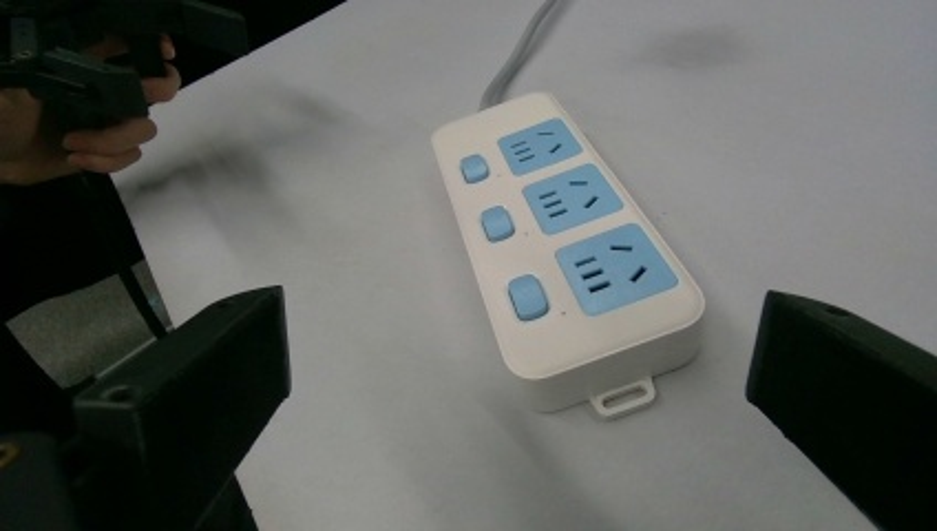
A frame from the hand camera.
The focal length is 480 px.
How much is the width of the power strip (metres)? Approximately 0.070 m.
